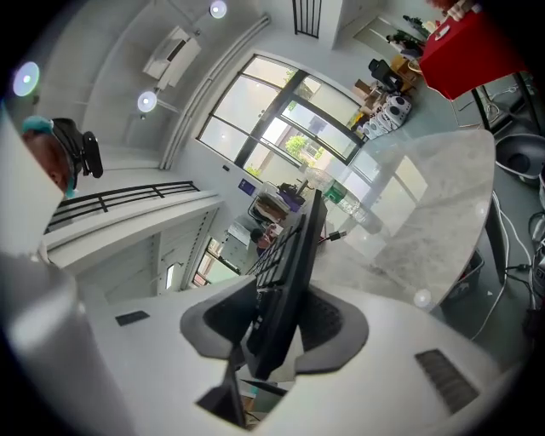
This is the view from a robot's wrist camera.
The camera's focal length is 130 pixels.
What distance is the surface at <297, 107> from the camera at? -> approx. 9 ft
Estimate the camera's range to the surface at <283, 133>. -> approx. 10 ft
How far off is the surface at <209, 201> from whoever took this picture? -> approx. 11 ft
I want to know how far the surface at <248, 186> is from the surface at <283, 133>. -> approx. 6 ft
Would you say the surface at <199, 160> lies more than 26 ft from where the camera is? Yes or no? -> no
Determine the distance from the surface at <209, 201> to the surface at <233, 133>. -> approx. 7 ft
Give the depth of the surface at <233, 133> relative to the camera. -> approx. 11 ft
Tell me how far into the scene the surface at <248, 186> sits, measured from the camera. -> approx. 11 ft
